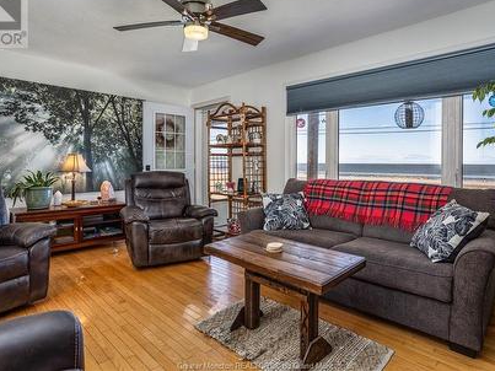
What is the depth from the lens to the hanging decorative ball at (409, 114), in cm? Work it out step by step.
Opposite edges: (394, 115), (424, 115)
Actual size across the view ≈ 31.4 cm
Size in the image = 424 - 394 = 30 px
Focal length ≈ 300 px
Distance = focal length * actual size / size in the image = 300 * 31.4 / 30 = 314.0 cm
